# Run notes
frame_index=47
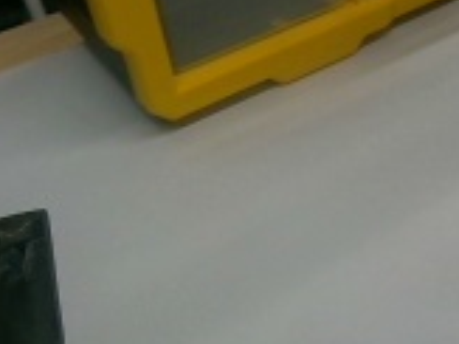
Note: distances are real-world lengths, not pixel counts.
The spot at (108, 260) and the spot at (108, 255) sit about 0.004 metres from each other.
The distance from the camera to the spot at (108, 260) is 0.273 metres.
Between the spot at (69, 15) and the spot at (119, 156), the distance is 0.110 metres.
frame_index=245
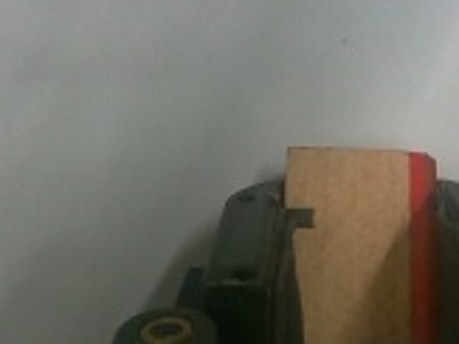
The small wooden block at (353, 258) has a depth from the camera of 0.085 metres.
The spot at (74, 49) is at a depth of 0.129 metres.
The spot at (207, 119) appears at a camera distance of 0.122 metres.
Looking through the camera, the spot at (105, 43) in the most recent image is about 0.128 metres away.
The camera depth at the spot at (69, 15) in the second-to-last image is 0.384 metres.
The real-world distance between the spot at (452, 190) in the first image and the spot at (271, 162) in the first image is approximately 0.088 metres.
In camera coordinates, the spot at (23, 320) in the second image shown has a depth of 0.116 metres.
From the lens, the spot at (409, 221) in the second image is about 0.085 metres away.
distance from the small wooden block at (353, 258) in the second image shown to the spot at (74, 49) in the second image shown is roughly 0.075 metres
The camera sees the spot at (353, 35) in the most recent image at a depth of 0.122 metres.
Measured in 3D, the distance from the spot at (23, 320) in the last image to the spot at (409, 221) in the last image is 0.073 metres.
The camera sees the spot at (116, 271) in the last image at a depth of 0.116 metres.
